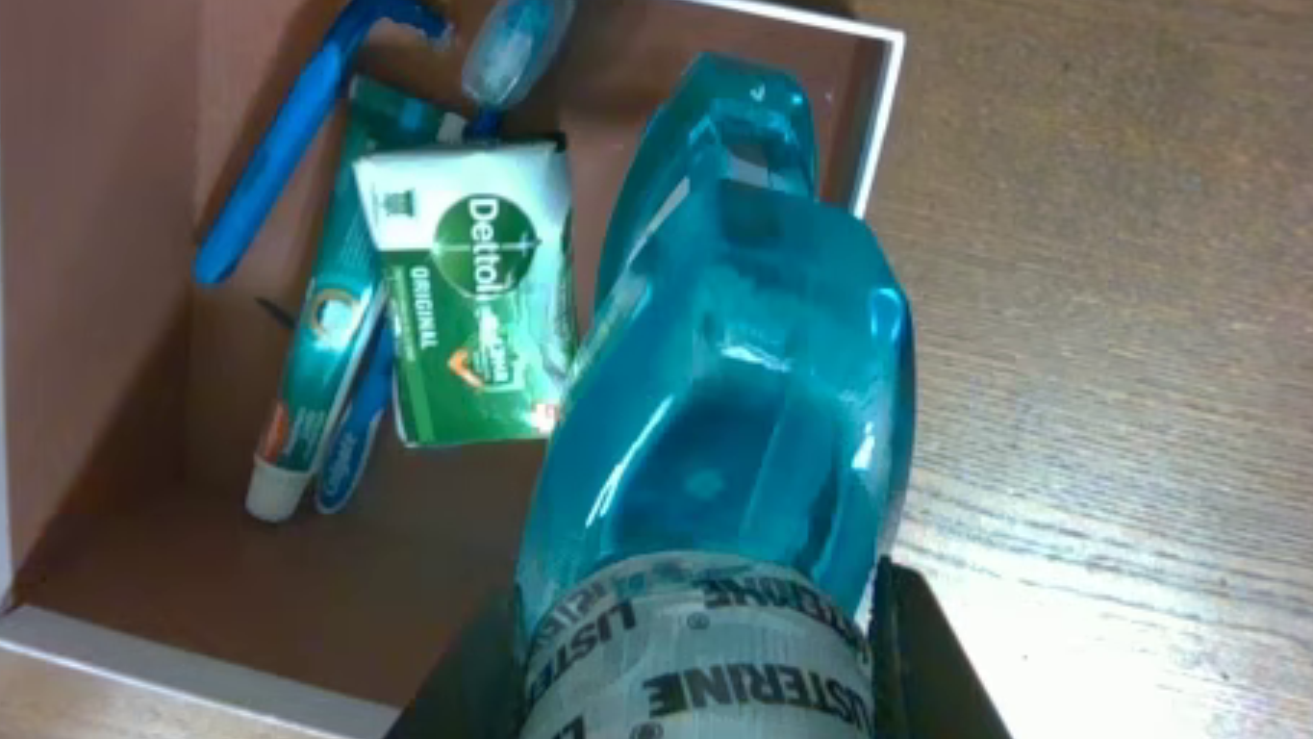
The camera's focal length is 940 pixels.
If this photo were rotated 90 degrees clockwise, would the soap bar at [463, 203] be above or below the blue bottle at [725, 466]?
above
Someone ordered these by distance from the lens, farthest first: the soap bar, then the blue bottle at [725, 466]. Is that correct or wrong?
correct
Approaching the blue bottle at [725, 466] to sweep it over to the soap bar: come at it from the right or left, in camera terms?
right
To focus on the soap bar instead of the blue bottle at [725, 466], should a photographer set the lens nearer or farther?
farther
Treating the picture as a map oriented with south at the top, which is further south: the soap bar or the blue bottle at [725, 466]?
the soap bar
Turn the image a quarter turn counterclockwise. Which of the soap bar or the blue bottle at [725, 466] would then be further left?
the soap bar
